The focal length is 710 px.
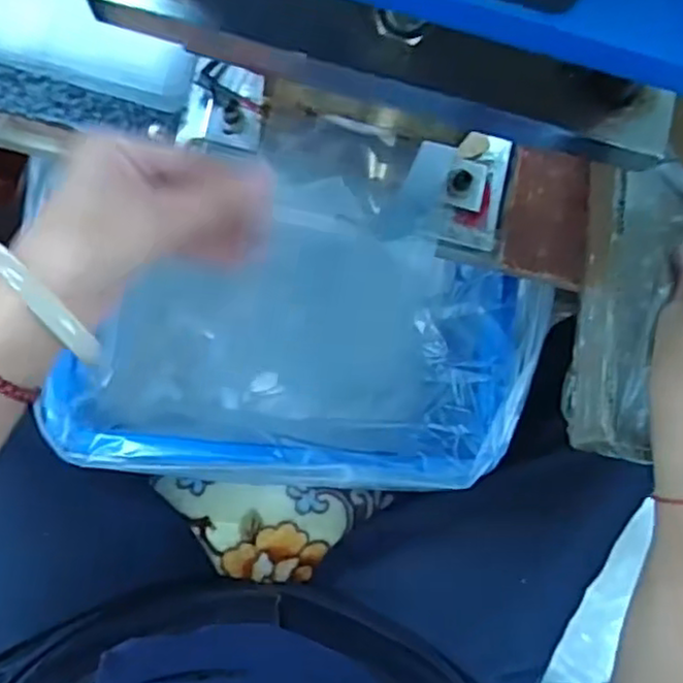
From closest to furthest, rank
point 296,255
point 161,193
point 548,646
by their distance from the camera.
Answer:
1. point 161,193
2. point 548,646
3. point 296,255

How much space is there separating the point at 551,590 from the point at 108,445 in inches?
14.32

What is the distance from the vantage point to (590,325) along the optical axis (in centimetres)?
41.3

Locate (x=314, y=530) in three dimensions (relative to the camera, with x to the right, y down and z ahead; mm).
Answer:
(-24, 165, 619)

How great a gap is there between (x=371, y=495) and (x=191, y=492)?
0.534 ft

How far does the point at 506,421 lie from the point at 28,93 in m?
0.393

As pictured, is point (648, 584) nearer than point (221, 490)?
Yes

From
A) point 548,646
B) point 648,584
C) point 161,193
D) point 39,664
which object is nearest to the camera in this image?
point 161,193

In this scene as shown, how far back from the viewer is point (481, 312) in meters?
0.566

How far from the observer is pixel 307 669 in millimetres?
412

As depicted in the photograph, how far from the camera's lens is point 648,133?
294mm

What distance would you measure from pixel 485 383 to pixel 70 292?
36.0cm

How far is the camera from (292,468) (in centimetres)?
53.2

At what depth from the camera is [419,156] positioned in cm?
38.3

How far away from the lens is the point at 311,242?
28.81 inches

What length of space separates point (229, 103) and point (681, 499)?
0.319 metres

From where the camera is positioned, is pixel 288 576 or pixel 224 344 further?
pixel 224 344

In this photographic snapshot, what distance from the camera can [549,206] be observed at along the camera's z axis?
45.0cm

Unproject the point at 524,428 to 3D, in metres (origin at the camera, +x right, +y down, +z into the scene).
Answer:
(0.149, 0.071, 0.577)

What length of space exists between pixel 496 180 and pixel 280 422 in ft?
1.098

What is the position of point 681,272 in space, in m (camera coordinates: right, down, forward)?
(0.198, -0.040, 0.413)

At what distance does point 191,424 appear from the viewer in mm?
592

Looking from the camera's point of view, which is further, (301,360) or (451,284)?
(301,360)
